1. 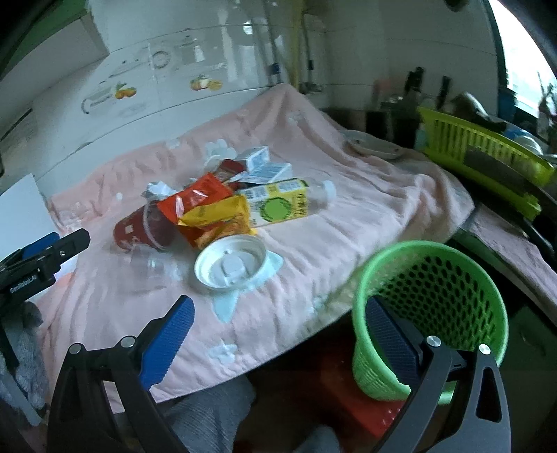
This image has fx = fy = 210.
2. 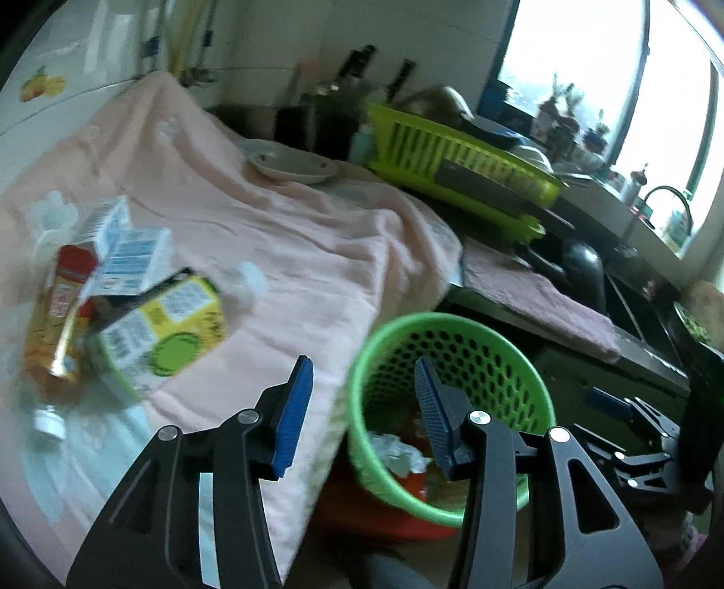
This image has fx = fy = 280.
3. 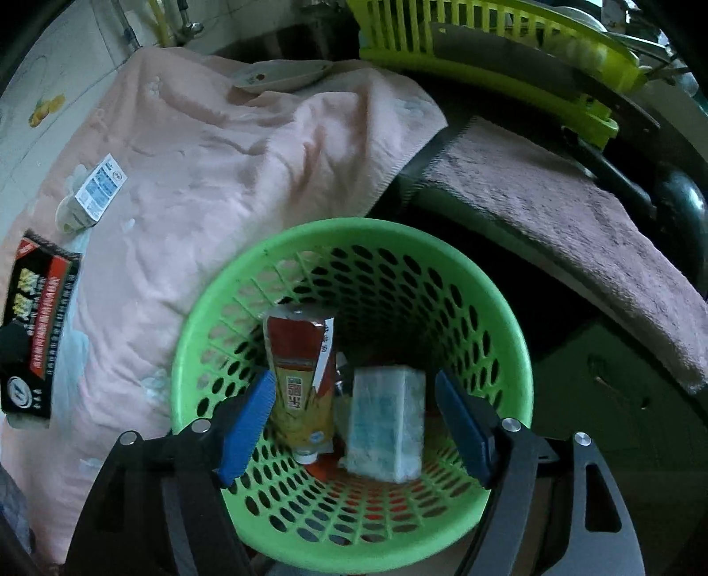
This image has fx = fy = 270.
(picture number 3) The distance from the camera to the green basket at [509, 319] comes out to 17.0 cm.
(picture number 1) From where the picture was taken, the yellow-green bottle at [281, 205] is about 32.6 cm away.
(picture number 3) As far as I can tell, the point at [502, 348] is 17.3 cm from the camera.
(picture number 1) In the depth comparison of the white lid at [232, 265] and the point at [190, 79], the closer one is the white lid at [232, 265].
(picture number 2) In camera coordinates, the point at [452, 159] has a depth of 46.3 cm.
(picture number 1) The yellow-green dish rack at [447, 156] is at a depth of 40.8 cm.
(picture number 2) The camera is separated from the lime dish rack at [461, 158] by 45.6 cm.
